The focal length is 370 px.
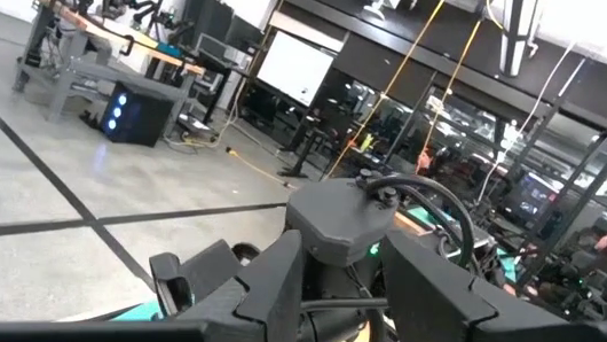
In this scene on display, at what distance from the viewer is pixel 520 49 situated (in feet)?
10.481

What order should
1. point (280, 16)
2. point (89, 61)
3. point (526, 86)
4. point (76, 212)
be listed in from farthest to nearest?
point (280, 16), point (526, 86), point (89, 61), point (76, 212)

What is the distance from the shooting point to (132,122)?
126.03 inches

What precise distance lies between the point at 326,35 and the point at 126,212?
4.122 meters

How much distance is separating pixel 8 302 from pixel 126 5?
2759 mm

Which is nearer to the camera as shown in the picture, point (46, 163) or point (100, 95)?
point (46, 163)

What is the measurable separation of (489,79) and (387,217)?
500.3cm

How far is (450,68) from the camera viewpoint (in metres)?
4.744

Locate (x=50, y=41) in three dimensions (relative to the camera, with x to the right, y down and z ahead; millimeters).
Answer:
(-2060, -1050, 3059)

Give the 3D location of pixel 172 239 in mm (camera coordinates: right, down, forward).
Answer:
(-810, 422, 2288)

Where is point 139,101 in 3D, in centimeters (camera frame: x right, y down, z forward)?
(-138.3, -58.1, 315.0)

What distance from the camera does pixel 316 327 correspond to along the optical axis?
233mm

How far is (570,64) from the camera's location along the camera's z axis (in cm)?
423.0

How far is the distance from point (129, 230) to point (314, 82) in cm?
388.7

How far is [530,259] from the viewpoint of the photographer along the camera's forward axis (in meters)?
2.023

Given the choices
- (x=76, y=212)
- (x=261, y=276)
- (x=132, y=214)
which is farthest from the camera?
(x=132, y=214)

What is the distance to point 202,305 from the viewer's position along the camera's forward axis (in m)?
0.062

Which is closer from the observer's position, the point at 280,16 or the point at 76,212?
the point at 76,212

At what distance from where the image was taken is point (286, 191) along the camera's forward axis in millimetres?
4211

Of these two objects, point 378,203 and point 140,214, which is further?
point 140,214

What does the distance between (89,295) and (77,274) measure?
0.139m

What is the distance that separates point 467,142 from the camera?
4.581 metres

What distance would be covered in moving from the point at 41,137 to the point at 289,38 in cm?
386.4
